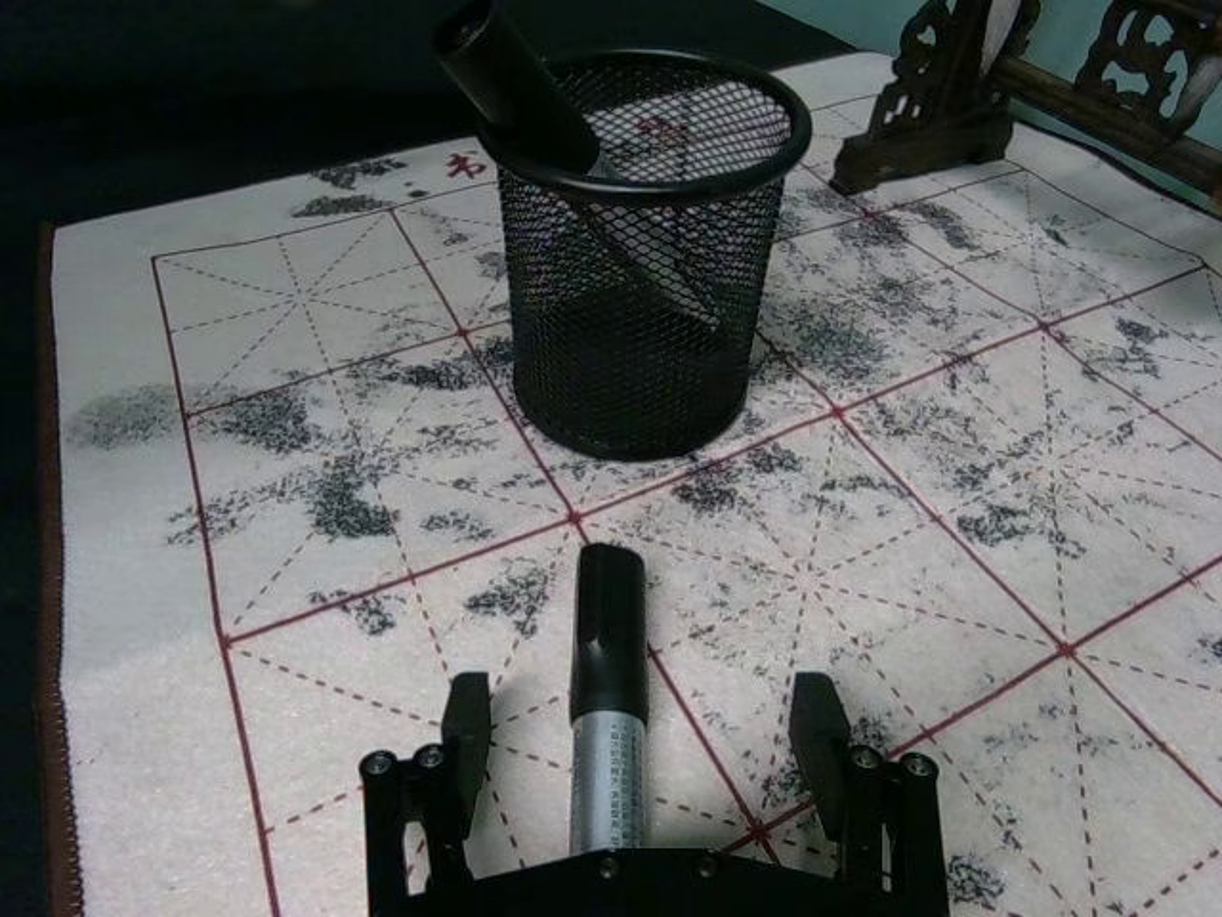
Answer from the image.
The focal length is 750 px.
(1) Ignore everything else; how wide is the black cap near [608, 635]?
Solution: 17 mm.
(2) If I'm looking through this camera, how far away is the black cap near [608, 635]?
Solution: 183 mm.
